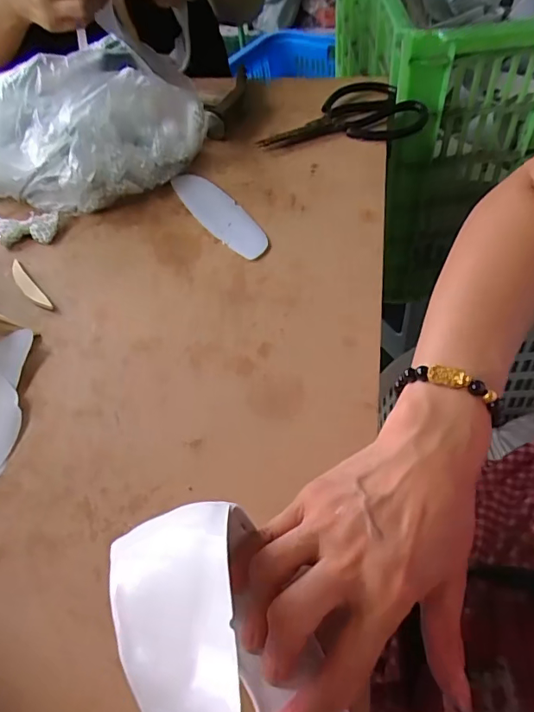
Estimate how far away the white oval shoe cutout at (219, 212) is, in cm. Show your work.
Endpoints: (179, 175), (261, 256)
True size ≈ 10.7 cm
Size in the image = √((261 - 179)² + (256 - 175)²) = 115 px
Focal length ≈ 480 px
Depth = focal length × true size / size in the image = 480 × 10.7 / 115 = 44.7 cm
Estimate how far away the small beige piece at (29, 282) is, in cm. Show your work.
Endpoints: (12, 261), (53, 311)
True size ≈ 5.3 cm
Size in the image = √((53 - 12)² + (311 - 261)²) = 65 px
Depth = focal length × true size / size in the image = 480 × 5.3 / 65 = 39.1 cm
